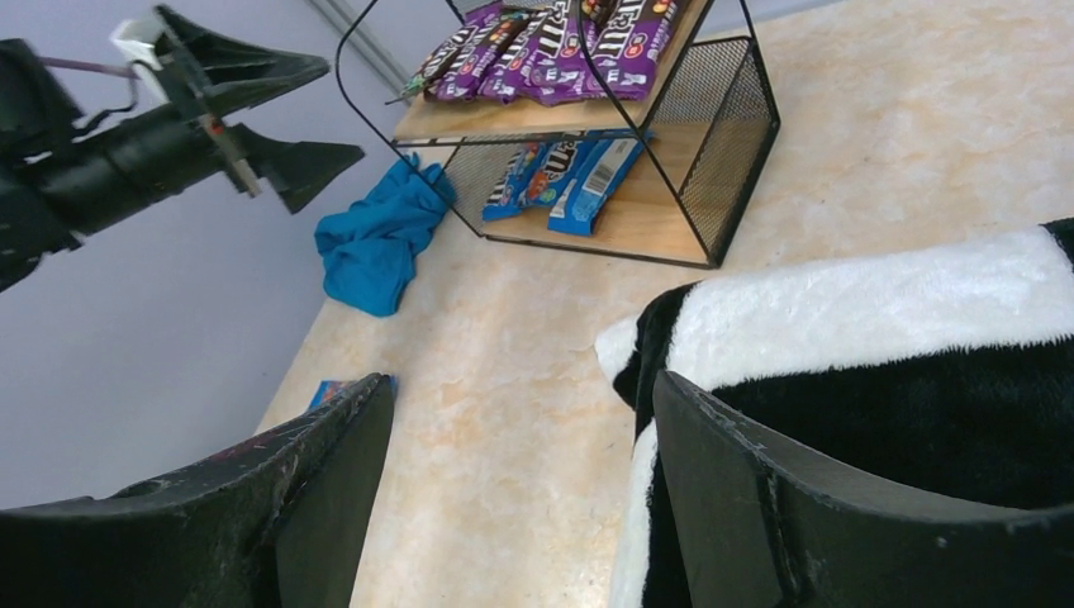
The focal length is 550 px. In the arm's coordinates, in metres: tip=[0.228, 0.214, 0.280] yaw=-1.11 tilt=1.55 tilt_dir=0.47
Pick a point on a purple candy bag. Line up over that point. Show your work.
Purple candy bag: at (636, 37)
Going straight down, the gripper lands at: (769, 579)
Gap right in the image ~ 0.040 m (measured in the arm's xy plane; from this camera angle, the point appears left of the landing spot)
Gap up in the image ~ 0.281 m
Image right, in the arm's axes = (cos(yaw), sin(yaw)) = (cos(-1.11), sin(-1.11)) = (0.445, -0.896)
Image up, in the arm's axes = (-sin(yaw), cos(yaw)) = (0.896, 0.445)
Move = gap right * image right + gap up * image up = 0.040 * (0.445, -0.896) + 0.281 * (0.896, 0.445) = (0.270, 0.089) m
Goal = tip + move = (0.228, 0.214) + (0.270, 0.089) = (0.498, 0.303) m
Length of the move = sqrt(0.270**2 + 0.089**2) = 0.284 m
Lined up to begin with (within 0.02 m)? 0.284 >= 0.02, so no
